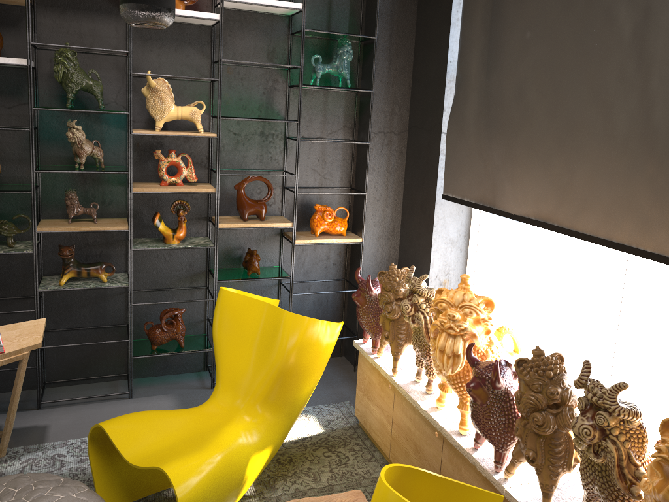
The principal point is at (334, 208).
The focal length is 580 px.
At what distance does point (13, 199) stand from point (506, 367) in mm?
2859

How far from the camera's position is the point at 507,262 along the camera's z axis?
4.51 meters

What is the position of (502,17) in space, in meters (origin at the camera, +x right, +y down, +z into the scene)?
(0.87, -0.99, 3.00)

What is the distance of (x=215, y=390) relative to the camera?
2803mm

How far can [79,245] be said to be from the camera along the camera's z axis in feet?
11.6

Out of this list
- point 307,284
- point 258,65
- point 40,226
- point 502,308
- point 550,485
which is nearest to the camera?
point 550,485

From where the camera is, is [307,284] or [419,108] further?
[307,284]

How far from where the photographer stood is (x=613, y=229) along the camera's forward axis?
7.80 ft

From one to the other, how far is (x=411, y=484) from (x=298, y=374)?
111 cm

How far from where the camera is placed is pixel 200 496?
7.25 ft

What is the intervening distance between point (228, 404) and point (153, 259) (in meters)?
1.33

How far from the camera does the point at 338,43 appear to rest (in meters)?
3.77

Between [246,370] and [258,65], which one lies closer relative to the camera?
[246,370]

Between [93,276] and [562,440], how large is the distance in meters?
2.68

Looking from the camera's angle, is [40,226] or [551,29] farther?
[40,226]

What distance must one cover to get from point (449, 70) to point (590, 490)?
97.3 inches

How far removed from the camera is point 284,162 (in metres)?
3.90

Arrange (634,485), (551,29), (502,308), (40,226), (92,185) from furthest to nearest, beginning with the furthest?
(502,308) > (92,185) > (40,226) > (551,29) > (634,485)

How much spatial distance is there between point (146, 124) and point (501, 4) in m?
2.16

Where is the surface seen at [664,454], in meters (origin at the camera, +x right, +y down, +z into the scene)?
(0.79, 0.59, 1.38)

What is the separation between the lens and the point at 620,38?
7.68ft

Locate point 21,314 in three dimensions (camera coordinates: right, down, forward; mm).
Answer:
(-1886, 636, 3479)

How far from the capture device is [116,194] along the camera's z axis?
11.7 ft
